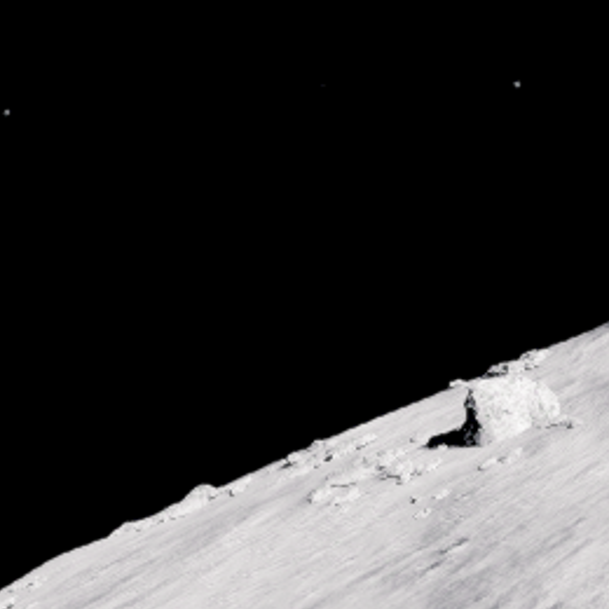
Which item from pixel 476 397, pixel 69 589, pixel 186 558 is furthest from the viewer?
pixel 69 589

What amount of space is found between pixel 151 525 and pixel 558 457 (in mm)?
20942

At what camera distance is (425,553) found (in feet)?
59.3

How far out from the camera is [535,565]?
557 inches

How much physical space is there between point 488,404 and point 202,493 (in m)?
16.0

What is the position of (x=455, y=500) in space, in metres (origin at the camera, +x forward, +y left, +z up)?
(21.12, -4.43, -5.60)

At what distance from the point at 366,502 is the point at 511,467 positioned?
5.44m

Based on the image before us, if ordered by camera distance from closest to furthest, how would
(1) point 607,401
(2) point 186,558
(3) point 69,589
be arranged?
(1) point 607,401 → (2) point 186,558 → (3) point 69,589

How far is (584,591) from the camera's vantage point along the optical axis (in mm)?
11930

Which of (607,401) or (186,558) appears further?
(186,558)

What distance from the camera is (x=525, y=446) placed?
23214mm

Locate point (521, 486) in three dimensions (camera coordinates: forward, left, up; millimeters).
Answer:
(19613, -5925, -4934)

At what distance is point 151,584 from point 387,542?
10129 mm

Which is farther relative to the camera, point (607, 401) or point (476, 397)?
point (476, 397)

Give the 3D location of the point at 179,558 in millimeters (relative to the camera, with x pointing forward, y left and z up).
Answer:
(28741, 4072, -9082)

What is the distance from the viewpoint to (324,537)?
2332cm

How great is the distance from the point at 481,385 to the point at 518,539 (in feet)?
33.1

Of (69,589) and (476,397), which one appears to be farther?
(69,589)

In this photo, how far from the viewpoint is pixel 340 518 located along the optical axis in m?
24.5

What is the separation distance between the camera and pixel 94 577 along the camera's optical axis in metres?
31.4

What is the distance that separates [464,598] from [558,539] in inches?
88.3

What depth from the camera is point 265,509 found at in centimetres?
3029

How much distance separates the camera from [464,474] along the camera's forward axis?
23.2 m
